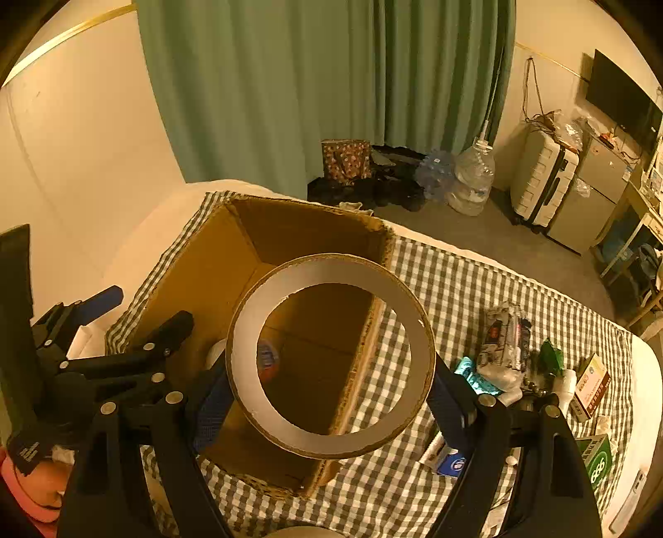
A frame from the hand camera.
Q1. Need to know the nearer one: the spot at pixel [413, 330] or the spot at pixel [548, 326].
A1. spot at pixel [413, 330]

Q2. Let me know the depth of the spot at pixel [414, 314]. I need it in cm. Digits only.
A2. 9.3

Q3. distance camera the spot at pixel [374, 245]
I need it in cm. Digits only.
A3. 27.8

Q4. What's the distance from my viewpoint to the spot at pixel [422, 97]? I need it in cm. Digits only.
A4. 137.7

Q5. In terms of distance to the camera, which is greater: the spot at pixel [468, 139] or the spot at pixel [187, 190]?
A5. spot at pixel [468, 139]

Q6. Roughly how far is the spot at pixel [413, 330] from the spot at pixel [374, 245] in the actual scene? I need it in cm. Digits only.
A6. 19.1

